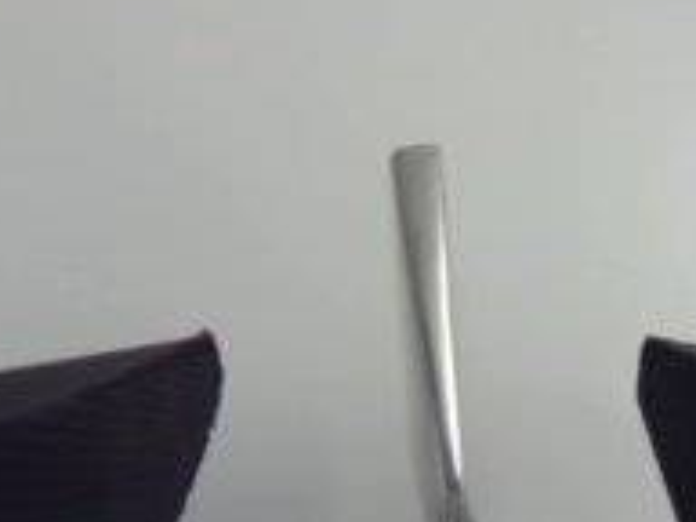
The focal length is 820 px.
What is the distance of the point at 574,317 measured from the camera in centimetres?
17.6

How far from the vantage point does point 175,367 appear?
9.7cm

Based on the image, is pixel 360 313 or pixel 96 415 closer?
pixel 96 415

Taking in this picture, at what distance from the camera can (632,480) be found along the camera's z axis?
0.166m

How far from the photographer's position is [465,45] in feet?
0.638

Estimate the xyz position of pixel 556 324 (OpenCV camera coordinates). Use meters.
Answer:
(0.045, 0.015, 0.176)

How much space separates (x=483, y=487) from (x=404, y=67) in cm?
10.1

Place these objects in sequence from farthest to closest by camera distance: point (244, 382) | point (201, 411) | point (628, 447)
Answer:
point (244, 382)
point (628, 447)
point (201, 411)

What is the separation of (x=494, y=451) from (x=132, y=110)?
4.96 inches

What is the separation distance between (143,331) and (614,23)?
5.44 inches

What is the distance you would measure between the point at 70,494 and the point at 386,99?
142 millimetres

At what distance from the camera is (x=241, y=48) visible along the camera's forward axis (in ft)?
0.683

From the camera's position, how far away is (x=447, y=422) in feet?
0.581

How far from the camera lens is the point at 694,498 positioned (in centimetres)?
9.0

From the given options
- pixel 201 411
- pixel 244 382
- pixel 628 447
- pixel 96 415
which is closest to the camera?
pixel 96 415

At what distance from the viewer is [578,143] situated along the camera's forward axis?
0.183 m

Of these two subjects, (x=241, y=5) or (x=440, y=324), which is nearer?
(x=440, y=324)

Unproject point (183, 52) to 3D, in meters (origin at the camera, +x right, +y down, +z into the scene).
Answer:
(-0.045, -0.055, 0.212)

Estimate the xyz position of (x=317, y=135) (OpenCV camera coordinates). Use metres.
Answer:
(-0.008, -0.030, 0.198)

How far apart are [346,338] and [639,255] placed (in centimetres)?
6.9

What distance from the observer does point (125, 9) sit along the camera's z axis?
220mm

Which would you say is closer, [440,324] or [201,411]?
[201,411]

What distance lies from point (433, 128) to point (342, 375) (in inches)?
2.42
